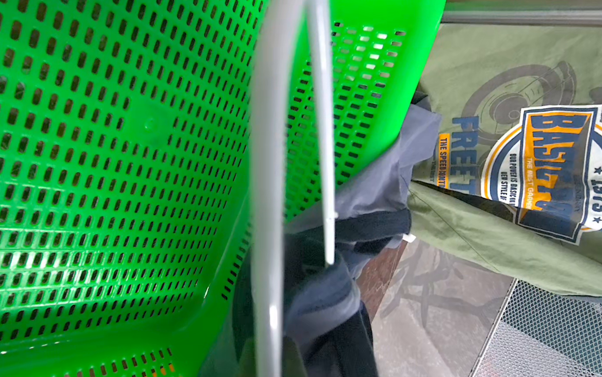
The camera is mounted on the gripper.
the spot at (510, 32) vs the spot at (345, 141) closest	the spot at (345, 141)
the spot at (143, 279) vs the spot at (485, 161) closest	the spot at (143, 279)
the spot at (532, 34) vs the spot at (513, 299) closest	the spot at (532, 34)
